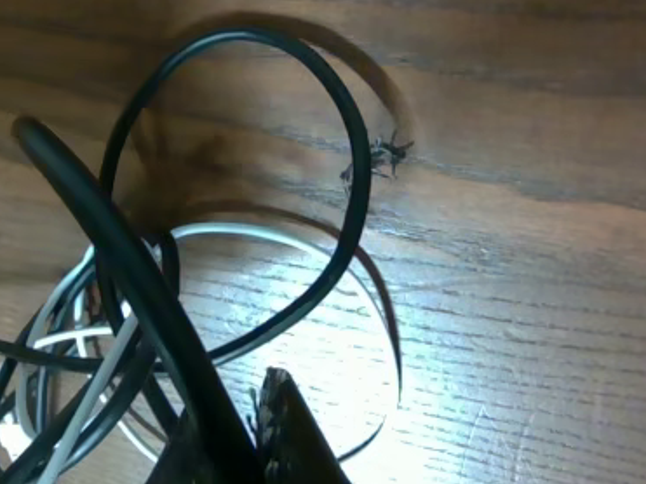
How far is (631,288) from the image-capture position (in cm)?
15.3

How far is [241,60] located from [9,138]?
0.301ft

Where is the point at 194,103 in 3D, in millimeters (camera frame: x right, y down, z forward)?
(-39, -41, 164)

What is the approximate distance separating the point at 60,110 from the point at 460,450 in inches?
6.50

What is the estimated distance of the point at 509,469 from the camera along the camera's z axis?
0.177 m

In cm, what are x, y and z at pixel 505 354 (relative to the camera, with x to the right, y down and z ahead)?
(4.9, 3.1, 16.6)

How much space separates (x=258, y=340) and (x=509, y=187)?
0.085m

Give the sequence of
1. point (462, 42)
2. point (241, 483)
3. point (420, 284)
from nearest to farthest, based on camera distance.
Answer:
point (241, 483) → point (462, 42) → point (420, 284)

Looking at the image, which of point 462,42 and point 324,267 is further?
point 324,267

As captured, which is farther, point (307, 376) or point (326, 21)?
point (307, 376)

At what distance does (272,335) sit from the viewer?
17.6 centimetres

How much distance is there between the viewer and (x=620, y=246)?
0.493 feet

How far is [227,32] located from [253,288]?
7.7 cm

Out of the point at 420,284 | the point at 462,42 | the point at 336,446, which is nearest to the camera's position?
the point at 462,42

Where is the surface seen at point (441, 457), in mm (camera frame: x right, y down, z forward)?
(35, 65, 181)

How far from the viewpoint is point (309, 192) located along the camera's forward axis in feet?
0.539

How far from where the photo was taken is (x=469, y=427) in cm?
17.5

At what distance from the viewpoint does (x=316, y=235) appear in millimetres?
168

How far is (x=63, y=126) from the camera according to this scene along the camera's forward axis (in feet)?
0.579

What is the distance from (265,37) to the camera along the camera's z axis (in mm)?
151

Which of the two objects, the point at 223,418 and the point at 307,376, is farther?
the point at 307,376

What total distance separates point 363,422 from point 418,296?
4.7 centimetres
